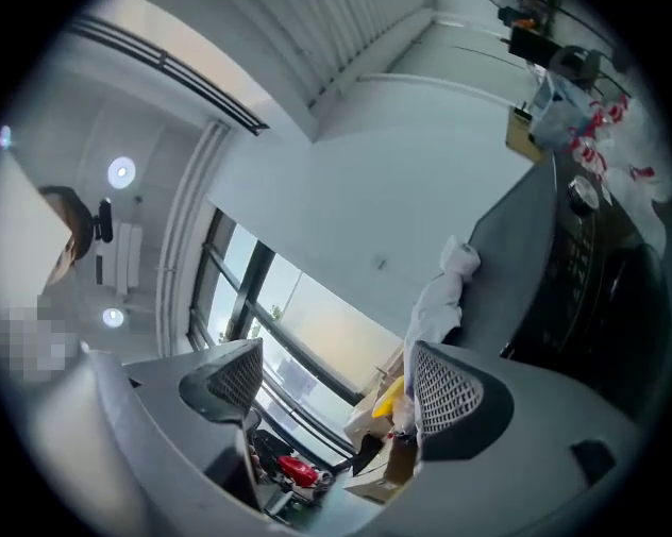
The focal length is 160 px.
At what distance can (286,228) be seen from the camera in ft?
4.724

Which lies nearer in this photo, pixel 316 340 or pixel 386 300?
pixel 386 300

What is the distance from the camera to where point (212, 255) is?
2527 millimetres

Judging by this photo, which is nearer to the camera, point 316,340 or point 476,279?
point 476,279

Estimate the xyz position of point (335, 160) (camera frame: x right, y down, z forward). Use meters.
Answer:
(-0.004, -0.965, 1.266)

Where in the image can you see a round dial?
(581,194)

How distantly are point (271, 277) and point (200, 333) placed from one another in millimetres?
2584

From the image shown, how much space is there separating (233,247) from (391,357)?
2671 millimetres

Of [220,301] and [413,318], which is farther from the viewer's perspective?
[220,301]

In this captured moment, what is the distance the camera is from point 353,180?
1188 millimetres

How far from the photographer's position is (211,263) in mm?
2640

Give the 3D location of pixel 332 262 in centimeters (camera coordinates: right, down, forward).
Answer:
(-2.9, -5.0, 123.8)

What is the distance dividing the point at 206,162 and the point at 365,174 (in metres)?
3.099

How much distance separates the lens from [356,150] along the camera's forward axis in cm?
118.7

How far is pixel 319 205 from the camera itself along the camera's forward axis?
130.5 cm

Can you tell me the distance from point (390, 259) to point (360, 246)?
0.236 metres

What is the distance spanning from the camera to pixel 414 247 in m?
0.997

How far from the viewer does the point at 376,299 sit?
1.089m
